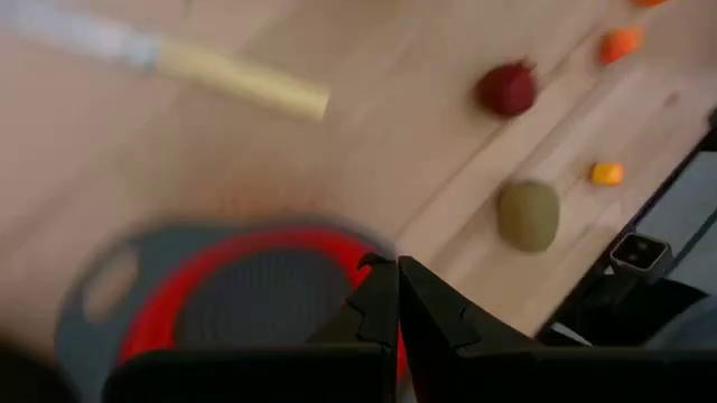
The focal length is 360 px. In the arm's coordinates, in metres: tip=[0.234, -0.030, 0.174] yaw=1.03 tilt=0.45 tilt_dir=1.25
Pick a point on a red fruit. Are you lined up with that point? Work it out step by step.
Red fruit: at (506, 90)
Going straight down, the gripper lands at: (272, 175)
Error right in the image: about 0.182 m
Error up in the image: about 0.062 m
Image right, in the arm's axes = (cos(yaw), sin(yaw)) = (cos(1.03), sin(1.03)) = (0.515, 0.857)
Image up, in the arm's axes = (-sin(yaw), cos(yaw)) = (-0.857, 0.515)
Move = error right * image right + error up * image up = 0.182 * (0.515, 0.857) + 0.062 * (-0.857, 0.515) = (0.041, 0.188) m
Goal = tip + move = (0.234, -0.030) + (0.041, 0.188) = (0.275, 0.158) m
Length of the move = sqrt(0.041^2 + 0.188^2) = 0.192 m
Lined up (within 0.02 m)? 0.192 >= 0.02, so no
